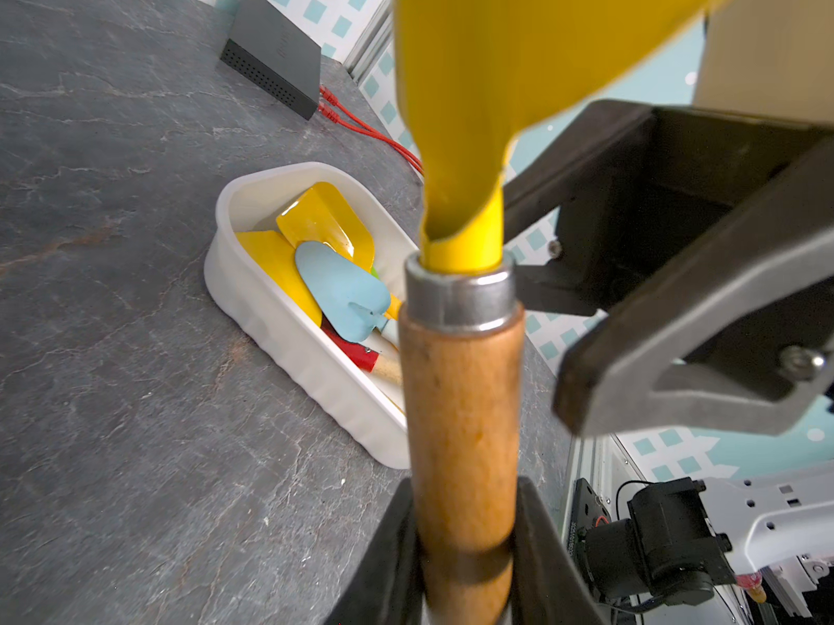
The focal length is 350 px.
The distance separating the white storage box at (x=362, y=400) from the fingertips is 154 millimeters.
Laterally, the pale blue metal shovel lies away from the gripper tips by 101 millimeters left.
